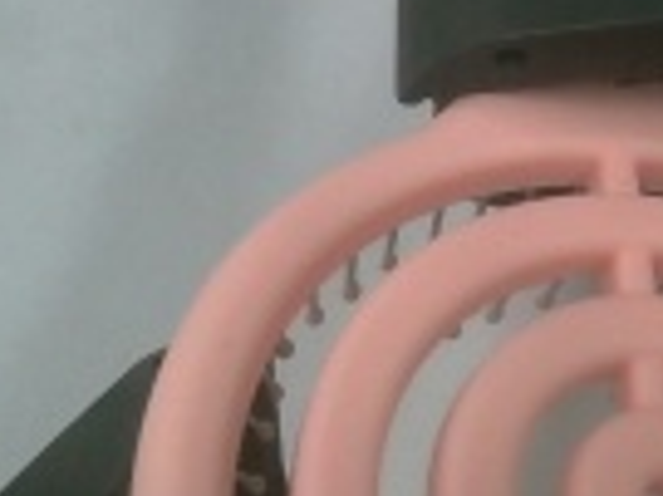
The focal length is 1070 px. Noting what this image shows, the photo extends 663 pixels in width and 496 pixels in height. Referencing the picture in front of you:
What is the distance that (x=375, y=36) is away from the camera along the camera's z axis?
7.79 inches

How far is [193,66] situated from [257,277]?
0.413 feet

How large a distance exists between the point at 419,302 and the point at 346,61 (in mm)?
128

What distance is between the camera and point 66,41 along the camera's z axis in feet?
0.669

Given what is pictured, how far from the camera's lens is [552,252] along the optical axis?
76mm

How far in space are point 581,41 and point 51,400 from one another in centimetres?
13.2

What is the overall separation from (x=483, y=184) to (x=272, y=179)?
0.111 m

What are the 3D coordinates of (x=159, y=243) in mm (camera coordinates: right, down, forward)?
(-28, 0, 190)

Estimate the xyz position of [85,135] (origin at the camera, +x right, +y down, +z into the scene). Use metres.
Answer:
(-0.041, -0.019, 0.198)

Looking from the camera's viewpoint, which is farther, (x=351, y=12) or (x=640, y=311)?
(x=351, y=12)

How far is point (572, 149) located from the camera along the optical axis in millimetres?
82

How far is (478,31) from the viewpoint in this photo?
0.076m

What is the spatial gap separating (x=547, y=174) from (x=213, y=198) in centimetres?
11.5

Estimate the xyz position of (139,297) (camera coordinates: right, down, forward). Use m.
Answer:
(-0.031, 0.009, 0.188)

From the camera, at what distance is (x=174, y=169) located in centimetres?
19.4

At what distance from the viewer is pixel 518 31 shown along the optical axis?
0.075 meters

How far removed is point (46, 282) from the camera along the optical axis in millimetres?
190

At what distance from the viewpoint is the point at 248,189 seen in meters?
0.192

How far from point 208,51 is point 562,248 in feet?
0.440
